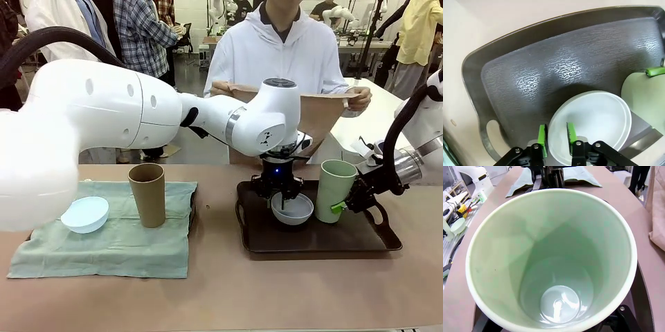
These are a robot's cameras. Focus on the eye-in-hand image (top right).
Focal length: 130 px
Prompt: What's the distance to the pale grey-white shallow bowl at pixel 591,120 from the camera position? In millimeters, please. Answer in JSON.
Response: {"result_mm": 159}

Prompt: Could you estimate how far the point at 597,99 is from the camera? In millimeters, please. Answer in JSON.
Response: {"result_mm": 149}

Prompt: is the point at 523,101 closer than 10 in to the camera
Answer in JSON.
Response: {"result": true}

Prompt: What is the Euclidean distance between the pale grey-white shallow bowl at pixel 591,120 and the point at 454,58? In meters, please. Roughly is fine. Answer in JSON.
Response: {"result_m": 0.22}

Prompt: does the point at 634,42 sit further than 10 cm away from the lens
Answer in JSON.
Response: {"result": true}

